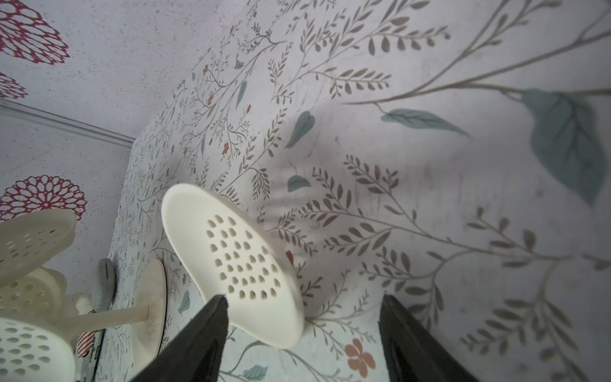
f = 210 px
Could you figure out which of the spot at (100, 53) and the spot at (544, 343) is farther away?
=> The spot at (100, 53)
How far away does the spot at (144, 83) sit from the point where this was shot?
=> ~51.7 cm
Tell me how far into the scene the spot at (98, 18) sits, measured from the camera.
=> ~36.8 cm
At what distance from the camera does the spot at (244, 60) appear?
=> ~25.3 cm
